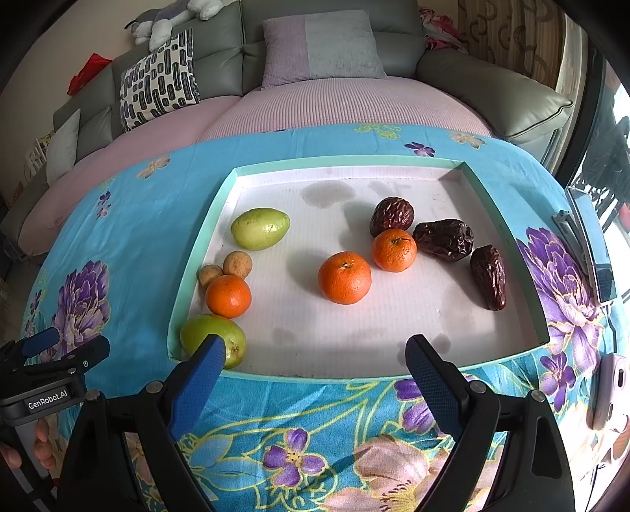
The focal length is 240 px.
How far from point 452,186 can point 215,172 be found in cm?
33.4

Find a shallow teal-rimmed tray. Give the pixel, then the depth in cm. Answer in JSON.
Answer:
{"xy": [343, 160], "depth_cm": 25.7}

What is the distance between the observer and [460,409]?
0.058m

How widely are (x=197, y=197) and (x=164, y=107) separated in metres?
0.742

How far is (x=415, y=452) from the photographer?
0.116 meters

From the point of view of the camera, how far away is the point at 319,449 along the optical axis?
12.7 centimetres

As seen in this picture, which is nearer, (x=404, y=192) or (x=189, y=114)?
(x=404, y=192)

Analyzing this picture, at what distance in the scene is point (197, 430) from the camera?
0.136m

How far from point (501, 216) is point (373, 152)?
0.639 ft

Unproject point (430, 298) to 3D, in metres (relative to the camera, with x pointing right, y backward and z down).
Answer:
(0.094, -0.178, 0.022)

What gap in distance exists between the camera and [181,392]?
0.216ft

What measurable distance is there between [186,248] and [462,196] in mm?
327

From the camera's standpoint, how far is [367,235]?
221 millimetres

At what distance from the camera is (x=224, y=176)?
1.028 ft

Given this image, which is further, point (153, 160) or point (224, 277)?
point (153, 160)

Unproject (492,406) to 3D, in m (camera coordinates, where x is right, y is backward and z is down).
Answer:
(0.058, -0.053, 0.044)

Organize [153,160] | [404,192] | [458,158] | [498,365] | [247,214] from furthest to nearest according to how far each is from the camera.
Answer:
[153,160]
[458,158]
[404,192]
[247,214]
[498,365]

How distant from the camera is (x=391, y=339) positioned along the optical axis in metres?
0.165

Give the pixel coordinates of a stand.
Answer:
[572,240]
